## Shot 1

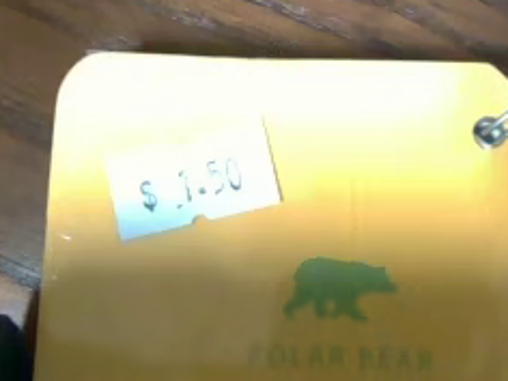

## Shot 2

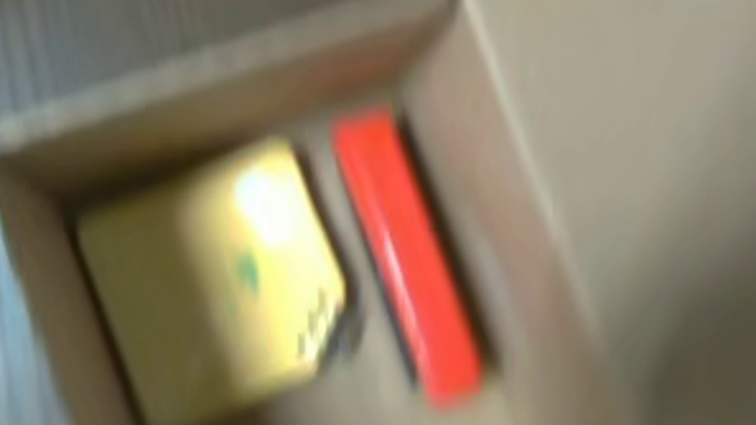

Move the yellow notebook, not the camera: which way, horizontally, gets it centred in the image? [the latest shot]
right
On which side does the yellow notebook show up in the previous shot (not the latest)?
right
